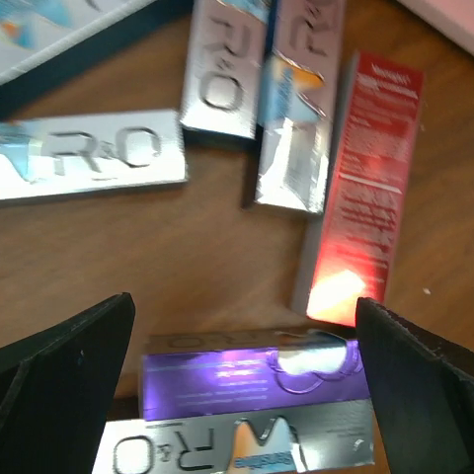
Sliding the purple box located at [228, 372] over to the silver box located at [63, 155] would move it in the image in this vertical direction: up.
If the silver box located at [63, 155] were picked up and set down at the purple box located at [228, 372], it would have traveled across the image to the right.
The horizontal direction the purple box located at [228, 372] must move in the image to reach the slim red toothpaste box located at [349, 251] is right.
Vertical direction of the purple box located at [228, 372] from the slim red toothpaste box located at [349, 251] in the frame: down
